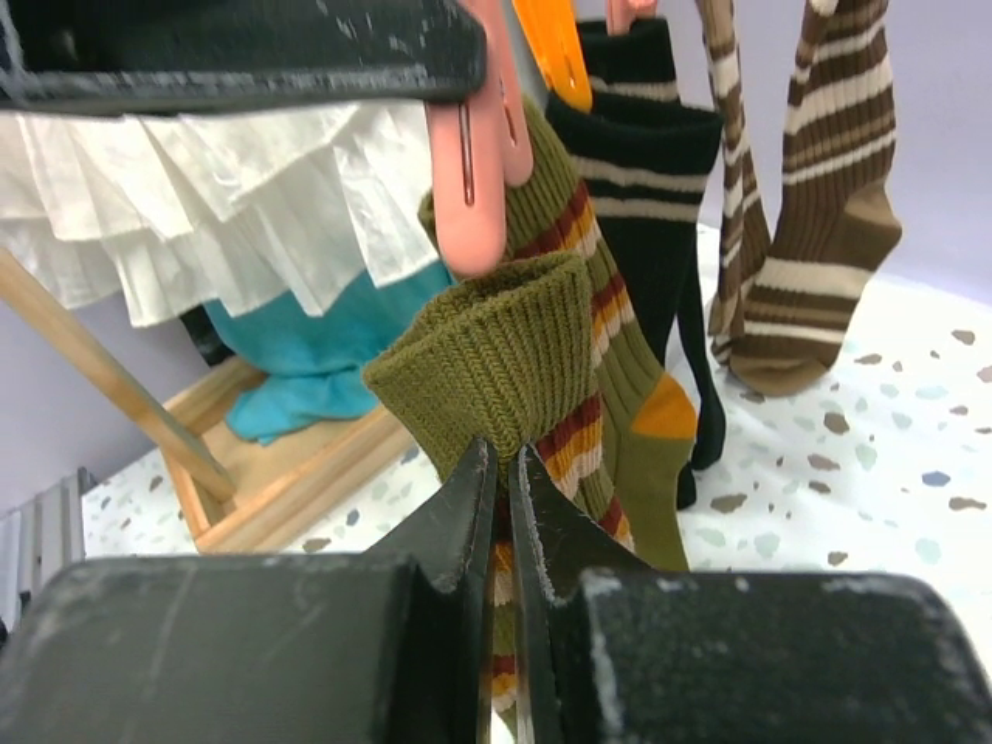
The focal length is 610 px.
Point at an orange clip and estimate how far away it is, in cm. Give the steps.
Pixel: (563, 45)
Edges: (534, 61), (578, 45)
Span in pixels = √((578 - 534)² + (61 - 45)²) = 47 px
Real span ≈ 1.8 cm
Distance from the camera = focal length · real span / span in pixels = 610 · 1.8 / 47 = 23.4 cm
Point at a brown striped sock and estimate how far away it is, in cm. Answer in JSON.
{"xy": [839, 228], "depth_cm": 37.8}
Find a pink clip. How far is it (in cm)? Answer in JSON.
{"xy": [481, 143], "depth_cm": 12.2}
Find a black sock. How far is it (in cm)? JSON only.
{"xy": [645, 154], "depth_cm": 25.3}
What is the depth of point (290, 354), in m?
0.612
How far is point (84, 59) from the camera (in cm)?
10.7
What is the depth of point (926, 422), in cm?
41.5
